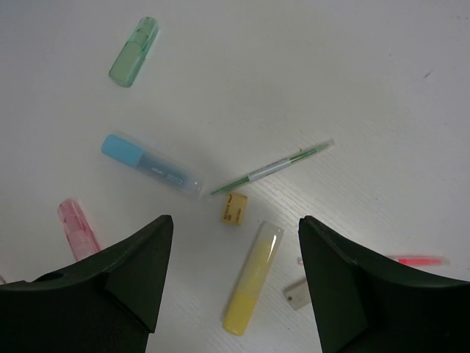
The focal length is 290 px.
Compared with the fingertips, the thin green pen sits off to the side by 50 mm to the right.
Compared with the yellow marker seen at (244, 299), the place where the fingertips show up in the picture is higher.
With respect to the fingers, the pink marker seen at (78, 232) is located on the left.
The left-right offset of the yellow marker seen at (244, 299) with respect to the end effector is 7 mm to the right.
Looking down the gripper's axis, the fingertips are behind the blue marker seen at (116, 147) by 151 mm.
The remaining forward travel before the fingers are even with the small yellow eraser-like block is 99 mm.
